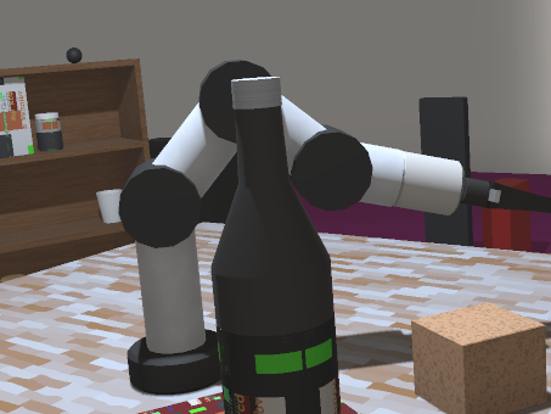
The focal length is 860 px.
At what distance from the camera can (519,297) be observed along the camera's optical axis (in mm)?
1027

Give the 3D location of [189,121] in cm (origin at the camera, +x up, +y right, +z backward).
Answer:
(8.1, -8.1, -81.5)

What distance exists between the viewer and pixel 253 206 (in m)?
0.52

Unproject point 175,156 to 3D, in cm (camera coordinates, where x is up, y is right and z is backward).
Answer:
(4.7, -9.3, -80.8)

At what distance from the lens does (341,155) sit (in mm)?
807

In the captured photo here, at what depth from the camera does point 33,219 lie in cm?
244.1

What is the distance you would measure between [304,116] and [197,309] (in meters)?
0.21

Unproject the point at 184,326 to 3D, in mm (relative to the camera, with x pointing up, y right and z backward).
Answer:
(-116, -88, -835)

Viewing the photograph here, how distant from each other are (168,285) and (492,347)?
30.8 centimetres

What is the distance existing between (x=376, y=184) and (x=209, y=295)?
39.5 cm

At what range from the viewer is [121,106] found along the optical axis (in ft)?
8.19

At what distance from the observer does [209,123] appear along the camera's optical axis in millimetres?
789

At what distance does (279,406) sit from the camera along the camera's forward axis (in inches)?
20.64

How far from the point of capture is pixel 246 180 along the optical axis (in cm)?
52.5

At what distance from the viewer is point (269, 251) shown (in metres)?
0.51
